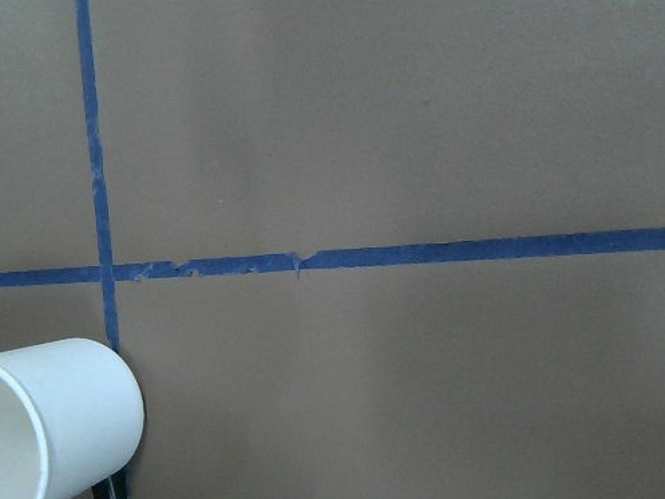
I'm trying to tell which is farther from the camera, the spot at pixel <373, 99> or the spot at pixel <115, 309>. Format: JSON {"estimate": "spot at pixel <115, 309>"}
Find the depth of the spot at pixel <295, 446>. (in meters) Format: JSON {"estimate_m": 0.337}
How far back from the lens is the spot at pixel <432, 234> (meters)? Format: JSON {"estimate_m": 0.311}
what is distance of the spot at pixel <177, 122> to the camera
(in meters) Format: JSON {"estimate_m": 0.355}
